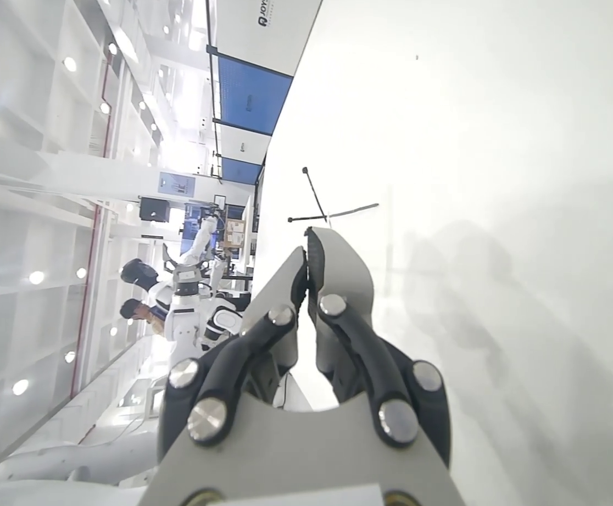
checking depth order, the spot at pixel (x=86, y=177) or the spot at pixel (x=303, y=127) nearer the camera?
The spot at pixel (x=303, y=127)
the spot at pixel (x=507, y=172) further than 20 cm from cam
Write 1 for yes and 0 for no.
0
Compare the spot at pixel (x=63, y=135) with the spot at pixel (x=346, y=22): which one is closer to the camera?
The spot at pixel (x=346, y=22)
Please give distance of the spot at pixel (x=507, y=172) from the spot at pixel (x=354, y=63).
23.1 cm
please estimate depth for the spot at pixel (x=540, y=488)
8.0 cm
